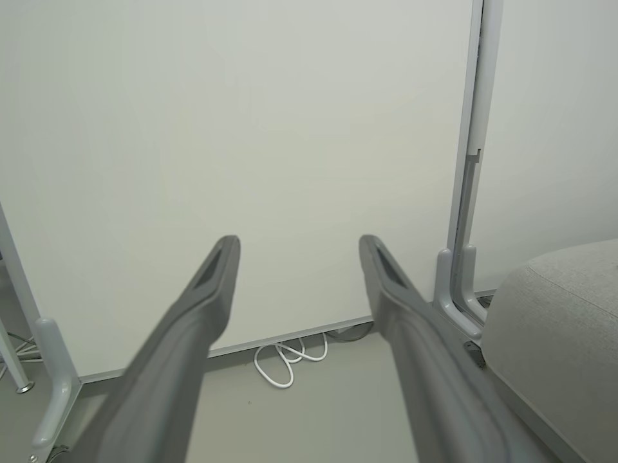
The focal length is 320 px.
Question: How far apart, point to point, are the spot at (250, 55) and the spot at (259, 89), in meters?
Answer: 0.061 m

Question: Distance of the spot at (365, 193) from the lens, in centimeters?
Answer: 72.5 cm

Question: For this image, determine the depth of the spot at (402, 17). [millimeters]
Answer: 609 mm

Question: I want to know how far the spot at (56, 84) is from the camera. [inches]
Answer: 20.0 in

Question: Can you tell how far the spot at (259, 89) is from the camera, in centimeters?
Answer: 59.3 cm

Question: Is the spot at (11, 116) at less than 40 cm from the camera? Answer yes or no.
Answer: No

